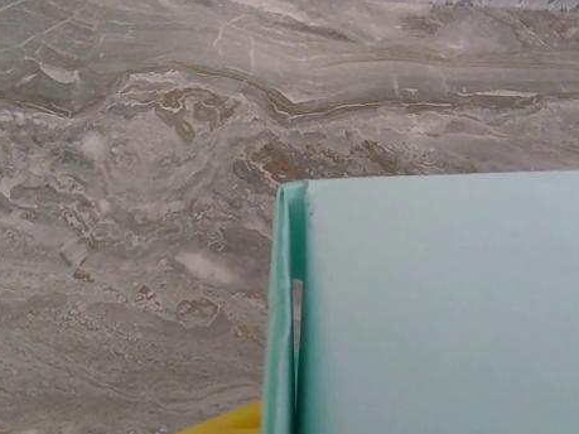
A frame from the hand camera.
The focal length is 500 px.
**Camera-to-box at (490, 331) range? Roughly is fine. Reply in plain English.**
The estimated depth of the box at (490, 331) from the camera is 5 cm.

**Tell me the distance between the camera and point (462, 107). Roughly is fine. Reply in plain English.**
Point (462, 107) lies at roughly 36 cm from the camera.

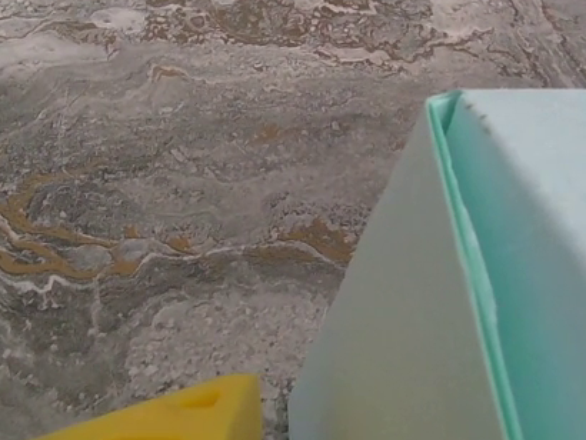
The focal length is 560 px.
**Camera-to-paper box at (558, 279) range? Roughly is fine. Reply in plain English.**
The estimated depth of the paper box at (558, 279) from the camera is 6 cm.

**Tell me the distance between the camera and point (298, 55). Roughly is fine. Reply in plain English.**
Point (298, 55) lies at roughly 20 cm from the camera.

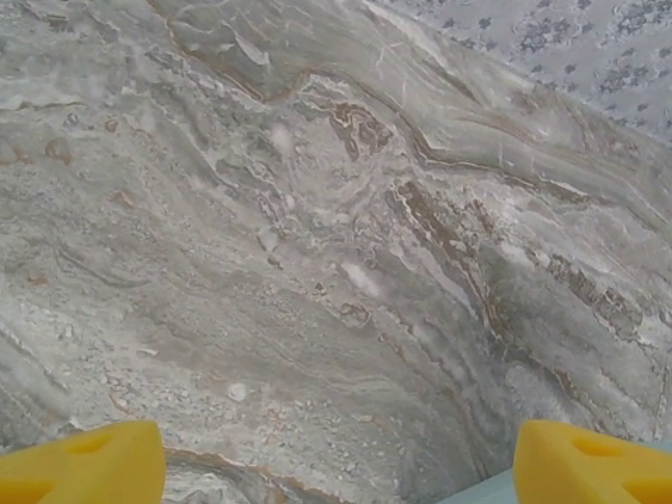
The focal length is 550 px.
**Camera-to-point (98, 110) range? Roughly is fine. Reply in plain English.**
The estimated depth of point (98, 110) from the camera is 32 cm.

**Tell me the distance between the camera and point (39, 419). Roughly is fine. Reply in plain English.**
Point (39, 419) lies at roughly 26 cm from the camera.

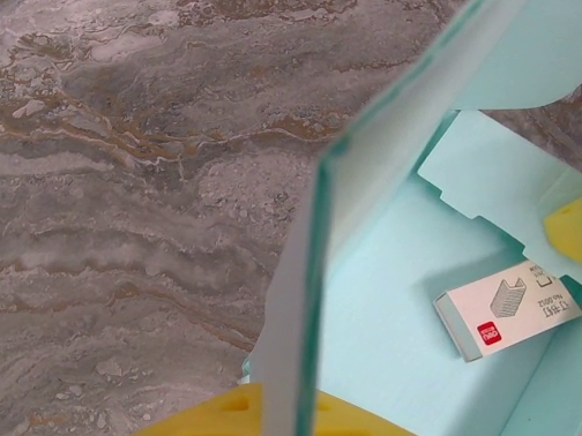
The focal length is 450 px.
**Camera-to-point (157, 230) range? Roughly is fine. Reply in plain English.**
The estimated depth of point (157, 230) from the camera is 21 cm.

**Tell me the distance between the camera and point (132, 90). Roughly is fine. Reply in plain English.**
Point (132, 90) lies at roughly 24 cm from the camera.

